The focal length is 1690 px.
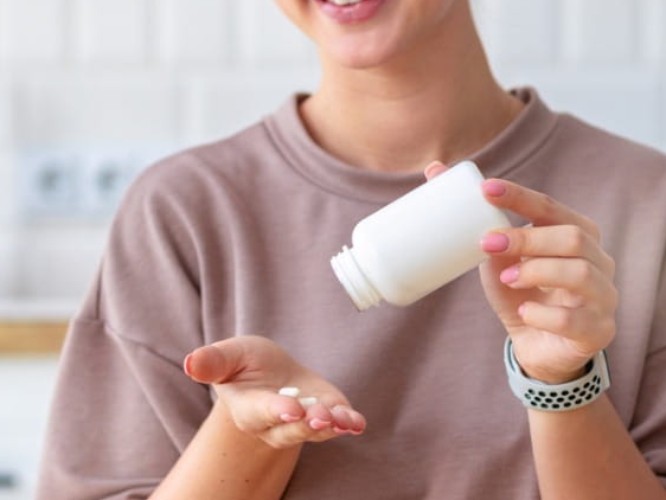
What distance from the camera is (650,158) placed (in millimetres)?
1514

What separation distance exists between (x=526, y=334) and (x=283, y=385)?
0.17 meters

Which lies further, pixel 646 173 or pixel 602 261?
pixel 646 173

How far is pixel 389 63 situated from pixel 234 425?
42 centimetres

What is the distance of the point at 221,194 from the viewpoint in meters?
1.49

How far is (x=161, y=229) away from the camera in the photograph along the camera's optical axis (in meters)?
1.47

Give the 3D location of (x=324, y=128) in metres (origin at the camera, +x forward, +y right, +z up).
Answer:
(1.55, -0.01, 0.11)

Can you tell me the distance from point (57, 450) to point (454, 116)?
46 centimetres

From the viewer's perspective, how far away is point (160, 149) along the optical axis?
2954 millimetres

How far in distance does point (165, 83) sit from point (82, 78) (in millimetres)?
146

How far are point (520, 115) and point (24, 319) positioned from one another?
3.23 ft

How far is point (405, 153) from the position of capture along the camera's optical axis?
152 centimetres

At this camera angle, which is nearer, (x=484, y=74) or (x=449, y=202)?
(x=449, y=202)

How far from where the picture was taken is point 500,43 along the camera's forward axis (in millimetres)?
2964

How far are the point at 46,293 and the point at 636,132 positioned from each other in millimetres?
1074

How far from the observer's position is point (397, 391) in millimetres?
1416

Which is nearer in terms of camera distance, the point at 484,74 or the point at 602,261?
the point at 602,261

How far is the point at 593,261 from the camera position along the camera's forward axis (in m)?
1.03

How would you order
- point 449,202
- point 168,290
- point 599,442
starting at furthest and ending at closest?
point 168,290 → point 599,442 → point 449,202

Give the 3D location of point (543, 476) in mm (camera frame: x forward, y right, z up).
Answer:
(1259, 157, -170)

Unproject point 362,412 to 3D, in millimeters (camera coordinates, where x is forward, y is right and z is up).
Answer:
(1407, 24, -136)

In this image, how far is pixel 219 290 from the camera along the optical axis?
1464 mm

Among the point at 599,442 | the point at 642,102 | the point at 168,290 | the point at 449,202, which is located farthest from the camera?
the point at 642,102
